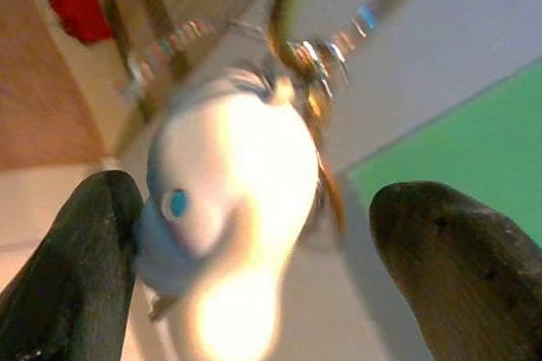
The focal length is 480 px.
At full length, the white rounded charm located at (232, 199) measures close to 5.2 cm.
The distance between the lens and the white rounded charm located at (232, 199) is 7.8 cm.
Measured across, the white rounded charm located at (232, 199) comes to 2.8 cm.
